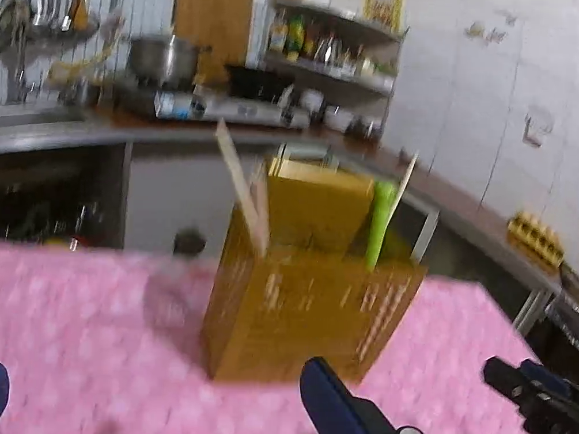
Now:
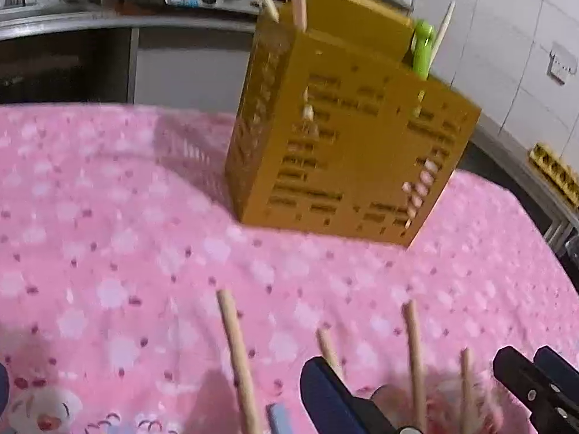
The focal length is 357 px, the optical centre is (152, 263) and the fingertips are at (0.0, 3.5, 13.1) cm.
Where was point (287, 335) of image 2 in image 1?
out of view
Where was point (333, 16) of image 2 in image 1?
[297, 200]
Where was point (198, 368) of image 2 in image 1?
out of view
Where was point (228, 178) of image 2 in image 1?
[204, 339]
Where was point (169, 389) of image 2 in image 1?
out of view
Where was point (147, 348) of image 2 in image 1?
out of view
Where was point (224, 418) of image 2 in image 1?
out of view
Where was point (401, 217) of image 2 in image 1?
[352, 362]
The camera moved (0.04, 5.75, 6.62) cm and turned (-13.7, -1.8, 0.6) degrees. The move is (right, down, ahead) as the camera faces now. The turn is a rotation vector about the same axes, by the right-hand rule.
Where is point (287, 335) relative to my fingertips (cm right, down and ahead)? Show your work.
In image 1: out of view, so can't triangulate
Estimated depth ≈ 17.2 cm
Right of the camera ≈ 7.0 cm
Down from the camera ≈ 3.7 cm
Offset = (right, down, depth) − fingertips = (7.0, 3.7, 17.2) − (0.0, 3.5, 13.1) = (7.0, 0.2, 4.1) cm
Between the fingers? no
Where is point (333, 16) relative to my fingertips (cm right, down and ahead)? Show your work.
In image 1: (297, 200)
Lens distortion: too large to triangulate
Estimated depth ≈ 17.9 cm
Right of the camera ≈ 12.5 cm
Down from the camera ≈ -17.1 cm
Offset = (right, down, depth) − fingertips = (12.5, -17.1, 17.9) − (0.0, 3.5, 13.1) = (12.5, -20.6, 4.8) cm
Between the fingers? no
